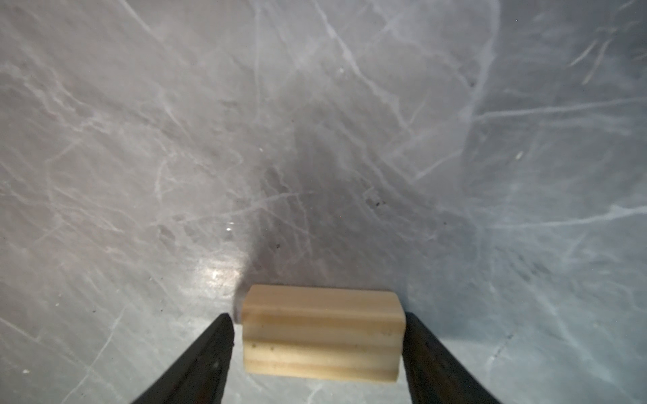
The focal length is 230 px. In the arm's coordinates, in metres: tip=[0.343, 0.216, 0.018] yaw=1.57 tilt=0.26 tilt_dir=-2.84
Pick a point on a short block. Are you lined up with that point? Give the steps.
Short block: pixel (321, 339)
Where the gripper would land: (313, 325)
Error right in the image ~ 0.004 m
Error up in the image ~ 0.003 m
Image right, in the arm's axes = (cos(yaw), sin(yaw)) = (cos(1.57), sin(1.57)) = (0.001, 1.000)
Image up, in the arm's axes = (-sin(yaw), cos(yaw)) = (-1.000, 0.001)
Move = error right * image right + error up * image up = 0.004 * (0.001, 1.000) + 0.003 * (-1.000, 0.001) = (-0.003, 0.004) m
Target = tip + move = (0.343, 0.216) + (-0.003, 0.004) = (0.340, 0.220) m
Distance to move = sqrt((-0.003)**2 + 0.004**2) = 0.005 m
Lined up (within 0.02 m)? 0.005 < 0.02, so yes
